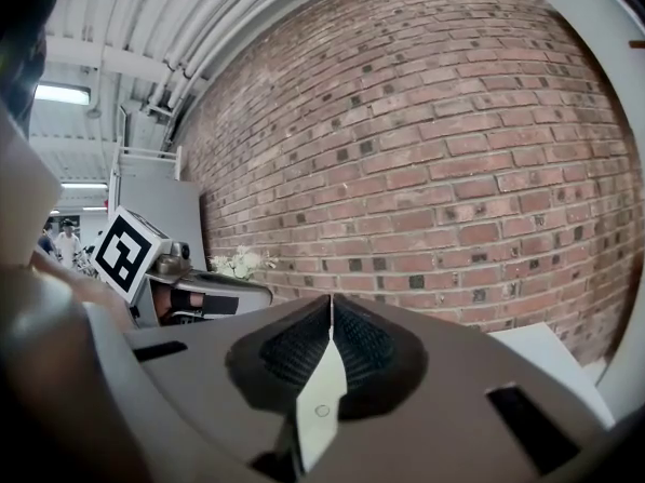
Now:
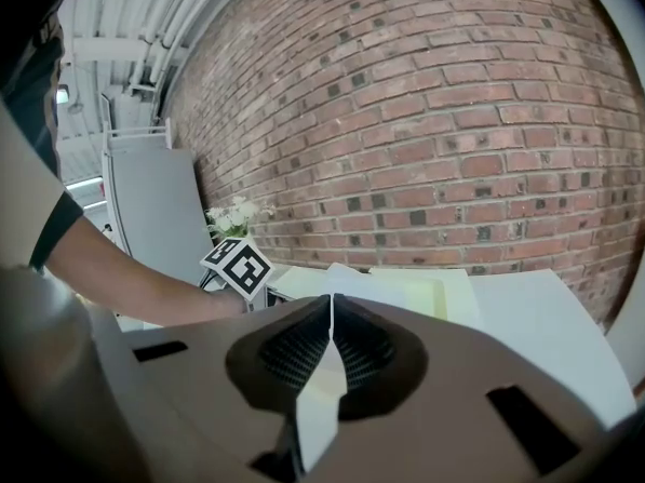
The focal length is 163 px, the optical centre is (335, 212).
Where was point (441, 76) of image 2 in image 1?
[444, 147]
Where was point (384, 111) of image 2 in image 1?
[388, 181]
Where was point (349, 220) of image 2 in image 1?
[350, 280]
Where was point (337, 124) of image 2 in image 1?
[344, 188]
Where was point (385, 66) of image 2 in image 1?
[392, 135]
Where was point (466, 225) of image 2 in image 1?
[462, 288]
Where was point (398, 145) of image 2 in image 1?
[400, 213]
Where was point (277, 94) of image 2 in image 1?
[288, 149]
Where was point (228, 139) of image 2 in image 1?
[237, 183]
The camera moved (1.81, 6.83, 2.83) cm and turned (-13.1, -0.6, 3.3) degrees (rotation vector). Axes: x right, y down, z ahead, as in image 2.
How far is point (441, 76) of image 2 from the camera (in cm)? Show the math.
Match in image 1: (444, 147)
Lens distortion: too large to triangulate
Estimated depth ≈ 29.0 cm
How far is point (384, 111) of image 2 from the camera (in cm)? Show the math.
Match in image 1: (388, 181)
Lens distortion: too large to triangulate
Estimated depth ≈ 37.7 cm
